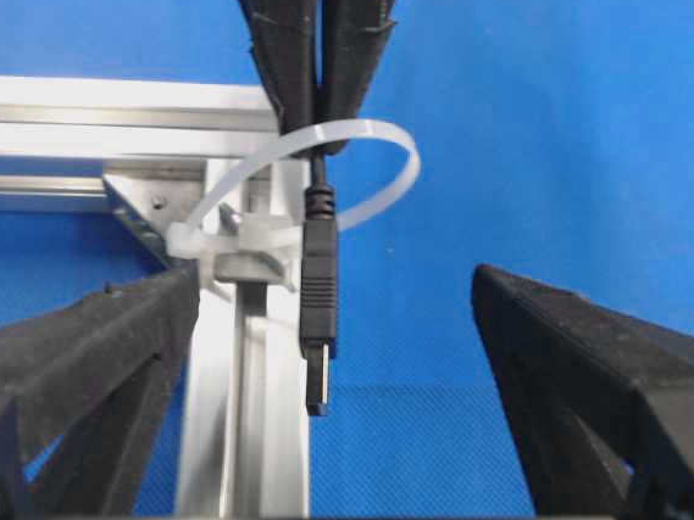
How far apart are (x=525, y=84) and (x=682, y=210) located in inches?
2.74

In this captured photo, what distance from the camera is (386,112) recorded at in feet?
0.87

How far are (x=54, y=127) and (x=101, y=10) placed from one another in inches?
3.34

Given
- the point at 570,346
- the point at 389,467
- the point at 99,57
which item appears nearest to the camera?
the point at 570,346

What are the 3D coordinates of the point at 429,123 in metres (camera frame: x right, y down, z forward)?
(0.028, -0.047, 0.266)

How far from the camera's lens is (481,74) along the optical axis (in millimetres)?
281

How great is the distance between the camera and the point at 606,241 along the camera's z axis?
9.74 inches

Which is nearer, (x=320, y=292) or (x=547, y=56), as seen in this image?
(x=320, y=292)

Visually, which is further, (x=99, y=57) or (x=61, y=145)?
(x=99, y=57)

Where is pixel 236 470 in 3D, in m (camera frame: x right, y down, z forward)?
(-0.026, 0.049, 0.179)

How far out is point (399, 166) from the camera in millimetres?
255

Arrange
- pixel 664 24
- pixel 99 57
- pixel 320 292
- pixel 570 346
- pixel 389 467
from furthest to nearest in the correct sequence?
pixel 664 24, pixel 99 57, pixel 389 467, pixel 320 292, pixel 570 346

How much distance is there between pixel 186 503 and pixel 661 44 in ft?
0.80

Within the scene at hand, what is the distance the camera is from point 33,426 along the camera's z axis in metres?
0.08

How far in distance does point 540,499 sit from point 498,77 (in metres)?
0.19

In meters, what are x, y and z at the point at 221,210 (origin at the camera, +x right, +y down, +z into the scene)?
(-0.032, -0.013, 0.200)

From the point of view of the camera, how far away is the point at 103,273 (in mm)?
224

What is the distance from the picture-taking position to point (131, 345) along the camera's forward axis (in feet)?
0.37

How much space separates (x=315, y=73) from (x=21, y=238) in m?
0.11

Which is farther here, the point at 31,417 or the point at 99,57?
the point at 99,57

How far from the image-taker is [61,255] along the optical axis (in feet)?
0.74

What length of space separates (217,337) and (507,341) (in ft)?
0.28

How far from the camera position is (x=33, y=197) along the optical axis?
0.23 m
